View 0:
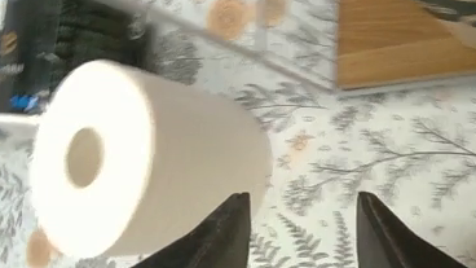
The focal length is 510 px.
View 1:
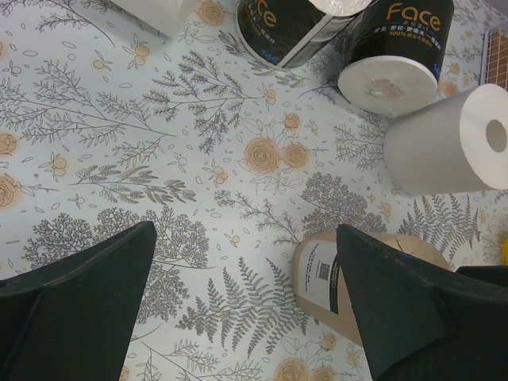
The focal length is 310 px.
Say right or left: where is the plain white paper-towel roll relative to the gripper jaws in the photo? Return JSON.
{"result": "right"}
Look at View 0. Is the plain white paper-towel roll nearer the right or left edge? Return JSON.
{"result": "left"}
